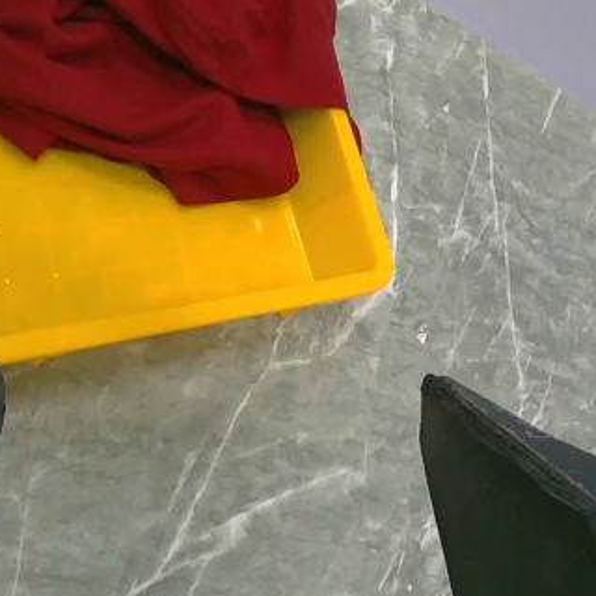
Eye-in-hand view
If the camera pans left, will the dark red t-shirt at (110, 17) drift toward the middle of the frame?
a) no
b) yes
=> b
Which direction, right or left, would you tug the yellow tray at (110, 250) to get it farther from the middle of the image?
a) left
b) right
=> a
